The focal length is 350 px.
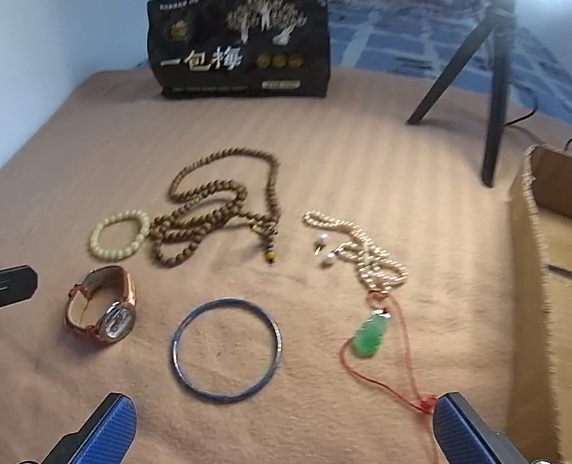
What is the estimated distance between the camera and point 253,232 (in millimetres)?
278

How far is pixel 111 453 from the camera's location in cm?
7.7

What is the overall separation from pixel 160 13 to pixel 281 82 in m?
0.195

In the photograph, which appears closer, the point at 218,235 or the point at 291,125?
the point at 218,235

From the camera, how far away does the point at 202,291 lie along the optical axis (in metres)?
0.244

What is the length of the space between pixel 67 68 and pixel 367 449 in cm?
73.0

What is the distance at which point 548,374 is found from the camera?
0.406ft

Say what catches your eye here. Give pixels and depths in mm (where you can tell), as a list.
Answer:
- thin metal bangle (226, 352)
- green pendant (370, 340): 207 mm
- red cord (424, 406)
- pearl strand (361, 251)

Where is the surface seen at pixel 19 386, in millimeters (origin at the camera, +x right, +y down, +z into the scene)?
(-211, 110, 197)

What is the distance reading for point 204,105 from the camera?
444 millimetres

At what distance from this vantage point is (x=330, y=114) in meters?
0.403

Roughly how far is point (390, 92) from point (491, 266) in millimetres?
296

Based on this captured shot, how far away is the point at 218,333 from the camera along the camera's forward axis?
22.0 cm

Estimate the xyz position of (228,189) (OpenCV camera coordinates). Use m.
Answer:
(-0.050, -0.038, 0.305)

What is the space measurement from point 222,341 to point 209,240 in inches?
3.56

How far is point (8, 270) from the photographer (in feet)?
0.466

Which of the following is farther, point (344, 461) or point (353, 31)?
point (353, 31)

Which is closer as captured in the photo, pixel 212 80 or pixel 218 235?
pixel 218 235
